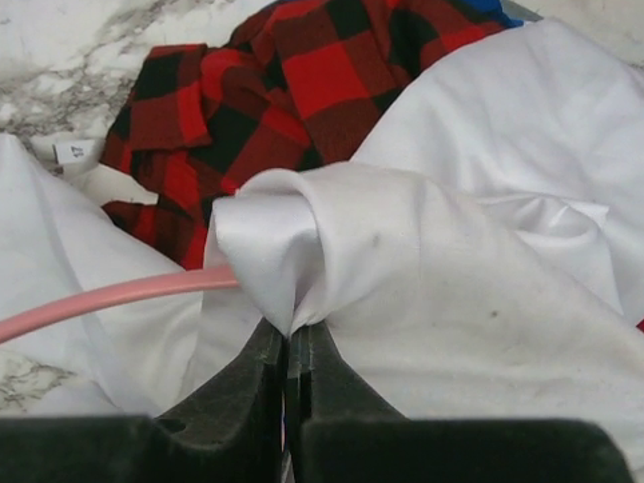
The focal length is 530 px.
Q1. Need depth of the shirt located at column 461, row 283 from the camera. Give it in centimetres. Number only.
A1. 14

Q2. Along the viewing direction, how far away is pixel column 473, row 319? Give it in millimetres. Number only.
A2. 147

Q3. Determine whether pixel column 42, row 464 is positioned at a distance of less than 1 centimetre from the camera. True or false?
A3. false

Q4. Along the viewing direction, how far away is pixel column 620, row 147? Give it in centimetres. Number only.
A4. 26

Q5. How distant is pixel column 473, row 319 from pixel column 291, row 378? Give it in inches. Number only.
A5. 3

